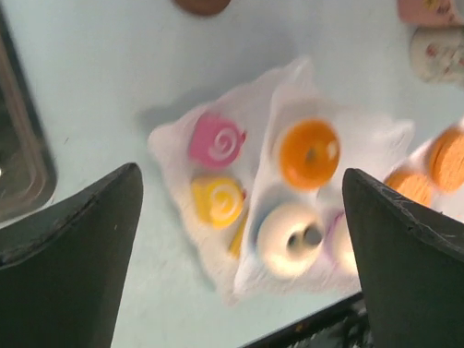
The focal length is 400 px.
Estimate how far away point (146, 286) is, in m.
0.453
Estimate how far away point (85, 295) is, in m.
0.100
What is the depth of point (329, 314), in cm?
62.8
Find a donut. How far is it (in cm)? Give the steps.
Position in the image: (309, 144)
Edges: (300, 122), (318, 187)
Span in pixels = √((318 - 300)² + (187 - 122)²) = 67 px
True span ≈ 6.3 cm
Depth = focal length · true span / span in pixels = 400 · 6.3 / 67 = 37.6 cm
